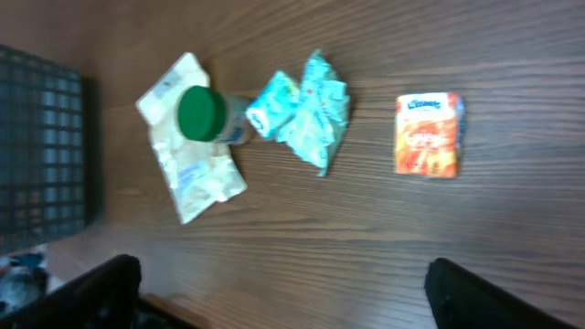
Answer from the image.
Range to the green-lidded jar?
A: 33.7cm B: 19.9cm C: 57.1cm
A
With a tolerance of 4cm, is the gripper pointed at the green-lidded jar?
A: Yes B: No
B
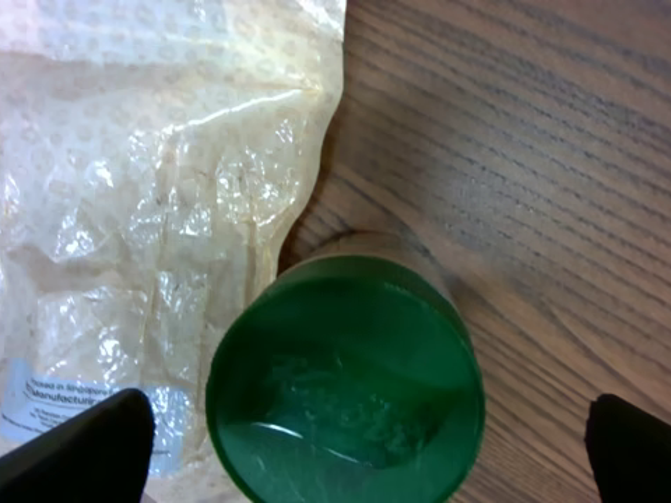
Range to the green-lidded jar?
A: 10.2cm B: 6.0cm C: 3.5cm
A
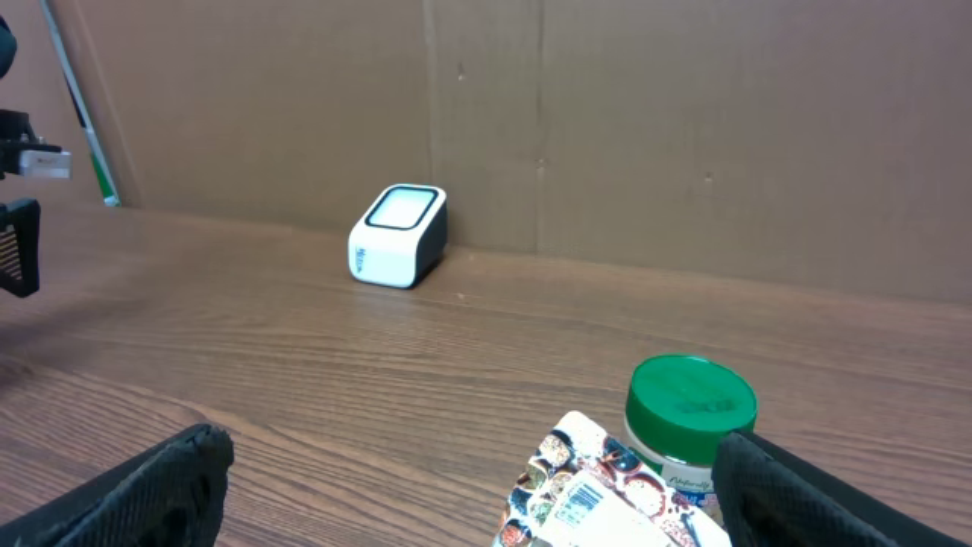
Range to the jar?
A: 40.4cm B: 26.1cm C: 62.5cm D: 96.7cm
B
